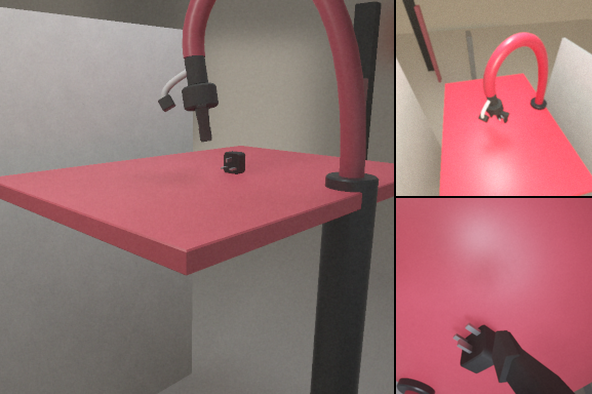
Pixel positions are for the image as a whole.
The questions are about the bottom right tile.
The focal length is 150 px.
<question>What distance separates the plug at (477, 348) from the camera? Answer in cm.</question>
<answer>13.9</answer>
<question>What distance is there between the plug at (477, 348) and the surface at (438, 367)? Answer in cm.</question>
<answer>12.2</answer>
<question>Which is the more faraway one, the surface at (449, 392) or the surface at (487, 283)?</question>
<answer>surface at (449, 392)</answer>
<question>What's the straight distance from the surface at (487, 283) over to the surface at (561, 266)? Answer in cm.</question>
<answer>7.7</answer>
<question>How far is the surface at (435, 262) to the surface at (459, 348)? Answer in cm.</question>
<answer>12.0</answer>
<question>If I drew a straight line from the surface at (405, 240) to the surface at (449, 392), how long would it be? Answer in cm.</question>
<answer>30.5</answer>
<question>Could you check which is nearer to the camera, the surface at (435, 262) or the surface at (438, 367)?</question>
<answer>surface at (435, 262)</answer>
